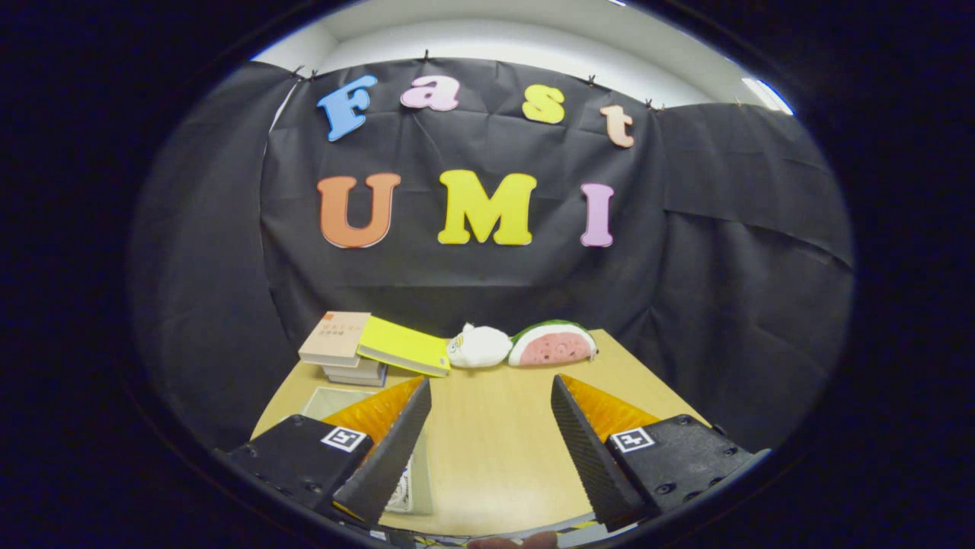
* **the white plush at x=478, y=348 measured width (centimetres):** 16.8
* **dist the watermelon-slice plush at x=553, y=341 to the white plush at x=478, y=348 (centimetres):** 21.4
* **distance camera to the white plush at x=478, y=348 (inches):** 25.0
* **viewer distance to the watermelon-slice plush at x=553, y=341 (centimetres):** 67.1
